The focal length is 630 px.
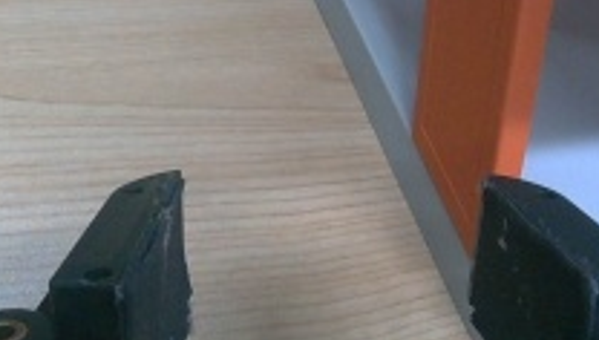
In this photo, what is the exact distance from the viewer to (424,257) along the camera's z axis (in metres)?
0.150

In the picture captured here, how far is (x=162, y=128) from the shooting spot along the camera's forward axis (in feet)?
0.495

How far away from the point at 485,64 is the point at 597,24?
10.6 centimetres

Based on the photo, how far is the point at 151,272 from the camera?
81mm

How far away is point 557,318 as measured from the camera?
79 mm

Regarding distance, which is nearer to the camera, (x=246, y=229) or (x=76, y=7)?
(x=246, y=229)

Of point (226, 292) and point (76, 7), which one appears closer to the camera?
point (226, 292)

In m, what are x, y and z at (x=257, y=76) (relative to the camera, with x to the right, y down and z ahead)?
(-0.011, -0.025, 0.169)

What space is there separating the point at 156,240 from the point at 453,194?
78 mm

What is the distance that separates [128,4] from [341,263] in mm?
92

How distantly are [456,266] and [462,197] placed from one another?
1.7cm

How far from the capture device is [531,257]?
0.279ft

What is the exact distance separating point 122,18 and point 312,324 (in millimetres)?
96

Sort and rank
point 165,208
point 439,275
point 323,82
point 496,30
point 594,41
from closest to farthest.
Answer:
1. point 165,208
2. point 496,30
3. point 439,275
4. point 323,82
5. point 594,41

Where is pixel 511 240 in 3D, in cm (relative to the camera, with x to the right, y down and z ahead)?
(3.0, 1.0, 9.0)

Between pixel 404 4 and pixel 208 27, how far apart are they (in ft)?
0.189

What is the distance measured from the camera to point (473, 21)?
13.0 centimetres

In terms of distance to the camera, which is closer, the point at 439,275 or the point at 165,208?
the point at 165,208

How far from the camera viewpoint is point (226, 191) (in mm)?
145

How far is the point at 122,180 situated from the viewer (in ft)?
0.458

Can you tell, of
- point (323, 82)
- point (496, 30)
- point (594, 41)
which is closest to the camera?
point (496, 30)

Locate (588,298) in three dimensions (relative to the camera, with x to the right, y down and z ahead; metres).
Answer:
(0.034, 0.015, 0.073)

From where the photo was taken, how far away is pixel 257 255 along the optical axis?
0.453 feet
